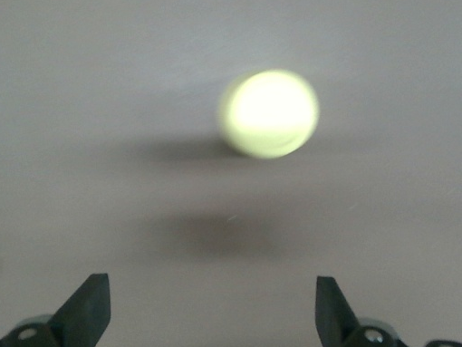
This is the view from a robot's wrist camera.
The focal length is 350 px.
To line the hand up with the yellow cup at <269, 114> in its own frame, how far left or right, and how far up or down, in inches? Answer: 1.2 inches to the right, 3.1 inches up.
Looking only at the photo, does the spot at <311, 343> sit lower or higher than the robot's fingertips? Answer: Lower.
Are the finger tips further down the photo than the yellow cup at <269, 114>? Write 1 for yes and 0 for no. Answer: 1.
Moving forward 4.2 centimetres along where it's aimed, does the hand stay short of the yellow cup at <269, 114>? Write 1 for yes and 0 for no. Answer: 1
